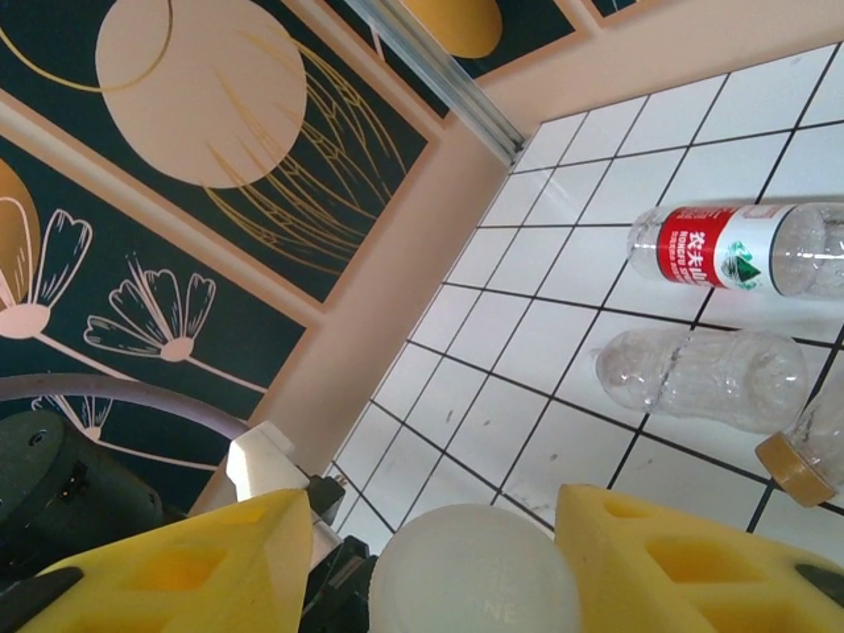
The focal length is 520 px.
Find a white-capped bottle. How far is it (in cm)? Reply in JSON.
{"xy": [783, 249], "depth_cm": 33.8}
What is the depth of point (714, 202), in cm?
47.3
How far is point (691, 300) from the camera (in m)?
0.434
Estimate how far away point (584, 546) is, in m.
0.078
